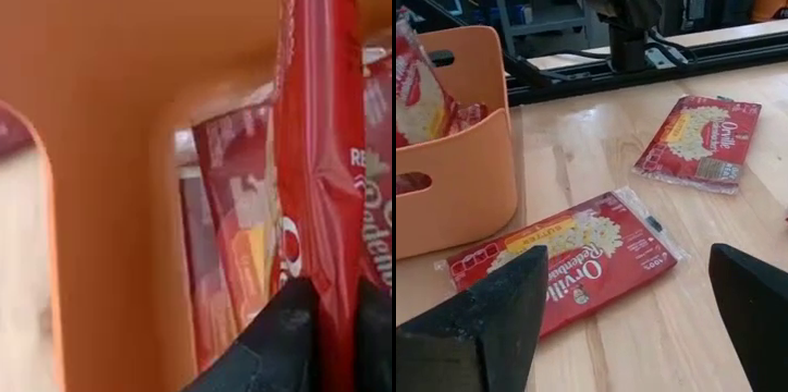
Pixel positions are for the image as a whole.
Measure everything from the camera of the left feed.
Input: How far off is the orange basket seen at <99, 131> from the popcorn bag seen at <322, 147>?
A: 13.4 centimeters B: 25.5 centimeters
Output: A
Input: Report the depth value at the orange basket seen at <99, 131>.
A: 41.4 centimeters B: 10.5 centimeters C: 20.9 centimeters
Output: C
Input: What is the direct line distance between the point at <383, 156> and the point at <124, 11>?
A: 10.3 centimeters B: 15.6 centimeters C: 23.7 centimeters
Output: A
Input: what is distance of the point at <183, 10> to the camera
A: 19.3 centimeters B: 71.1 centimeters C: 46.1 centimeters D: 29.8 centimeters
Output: A
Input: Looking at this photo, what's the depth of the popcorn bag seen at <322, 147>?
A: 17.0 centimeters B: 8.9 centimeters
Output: B
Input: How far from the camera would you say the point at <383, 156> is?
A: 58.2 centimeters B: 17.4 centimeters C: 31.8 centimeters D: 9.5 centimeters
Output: B
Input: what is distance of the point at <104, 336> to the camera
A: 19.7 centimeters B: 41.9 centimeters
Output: A
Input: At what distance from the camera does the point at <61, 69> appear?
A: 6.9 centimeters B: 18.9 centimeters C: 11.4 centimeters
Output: B
